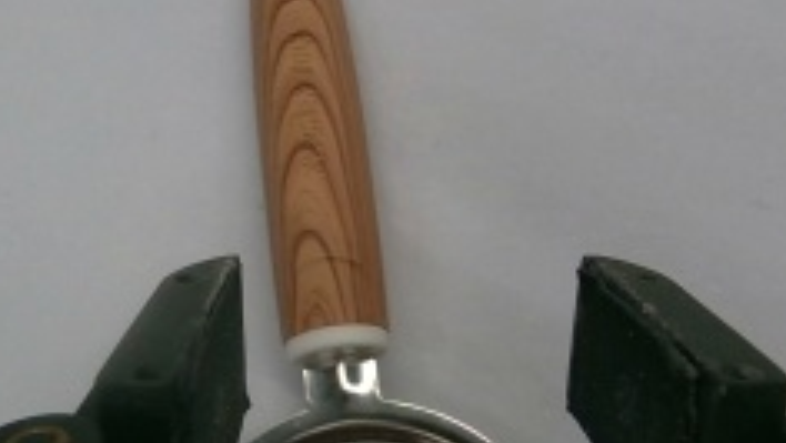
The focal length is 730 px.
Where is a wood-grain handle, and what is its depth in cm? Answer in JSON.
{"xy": [318, 141], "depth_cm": 15.0}
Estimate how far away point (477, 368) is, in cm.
15.4
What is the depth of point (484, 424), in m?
0.150
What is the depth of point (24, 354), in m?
0.159
